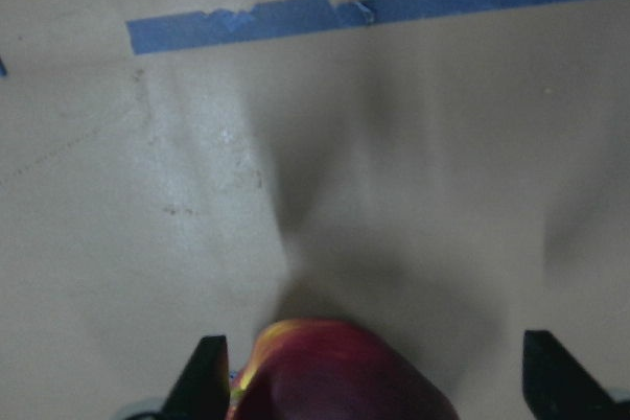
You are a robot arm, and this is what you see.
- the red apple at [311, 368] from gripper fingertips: 0.8 inches
